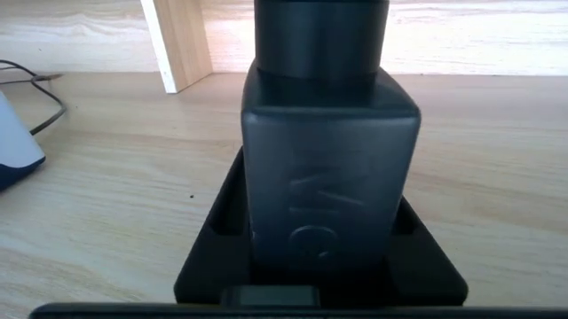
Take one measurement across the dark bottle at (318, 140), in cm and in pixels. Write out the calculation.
Actual size ~ 3.4 cm
Edges: (243, 140), (415, 140)
Apparent size = 415 - 243 = 172 px
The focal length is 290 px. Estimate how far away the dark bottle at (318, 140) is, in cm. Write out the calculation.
Depth = focal length * actual size / apparent size = 290 * 3.4 / 172 = 5.7 cm
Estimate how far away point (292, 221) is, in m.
0.067
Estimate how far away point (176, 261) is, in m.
0.152
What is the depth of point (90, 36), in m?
0.520
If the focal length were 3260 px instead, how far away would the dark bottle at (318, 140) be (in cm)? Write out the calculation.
Depth = focal length * actual size / apparent size = 3260 * 3.4 / 172 = 64.4 cm
